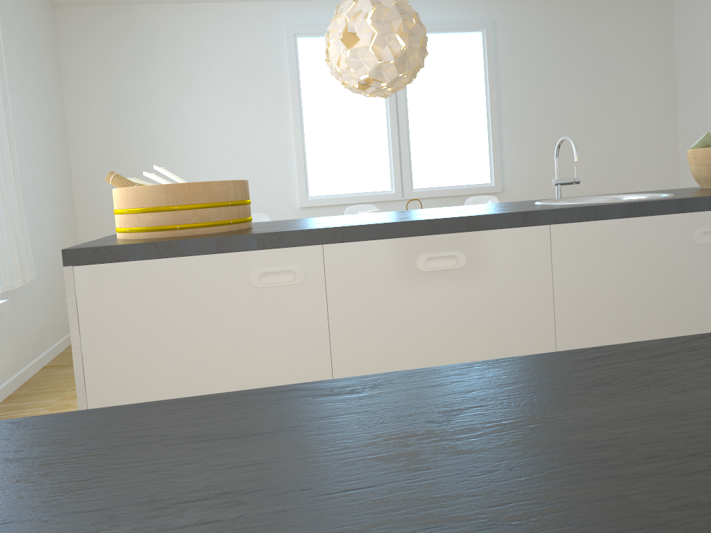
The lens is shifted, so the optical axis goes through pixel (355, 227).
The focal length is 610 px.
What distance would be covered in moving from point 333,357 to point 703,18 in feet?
18.6

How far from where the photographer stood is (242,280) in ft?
4.86

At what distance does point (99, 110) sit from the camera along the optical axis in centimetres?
516

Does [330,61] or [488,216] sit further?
[330,61]

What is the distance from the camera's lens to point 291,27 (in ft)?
17.5

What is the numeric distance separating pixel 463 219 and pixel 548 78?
4.72 metres

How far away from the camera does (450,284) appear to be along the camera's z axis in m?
1.57

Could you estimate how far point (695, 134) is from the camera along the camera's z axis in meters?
5.84

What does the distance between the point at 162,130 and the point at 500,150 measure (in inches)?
120

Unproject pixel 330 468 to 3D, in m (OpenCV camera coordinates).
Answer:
(-0.01, 0.08, 0.21)

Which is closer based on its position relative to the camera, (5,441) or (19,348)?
(5,441)

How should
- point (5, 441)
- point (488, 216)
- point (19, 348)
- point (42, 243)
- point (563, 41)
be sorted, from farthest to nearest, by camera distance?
1. point (563, 41)
2. point (42, 243)
3. point (19, 348)
4. point (488, 216)
5. point (5, 441)

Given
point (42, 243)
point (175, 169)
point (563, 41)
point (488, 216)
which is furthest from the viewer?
point (563, 41)

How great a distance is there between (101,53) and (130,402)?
442 centimetres

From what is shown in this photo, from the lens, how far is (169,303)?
1.46 m

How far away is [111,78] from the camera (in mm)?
5157

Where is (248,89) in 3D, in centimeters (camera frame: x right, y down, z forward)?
(-93, -121, 535)

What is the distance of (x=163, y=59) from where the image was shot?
17.1 feet

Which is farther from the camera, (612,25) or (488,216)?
(612,25)

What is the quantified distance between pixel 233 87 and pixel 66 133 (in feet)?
4.68

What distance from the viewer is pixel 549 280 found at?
1.61 metres

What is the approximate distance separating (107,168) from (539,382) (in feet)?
17.7

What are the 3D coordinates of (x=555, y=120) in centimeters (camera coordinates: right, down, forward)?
(190, -102, 584)
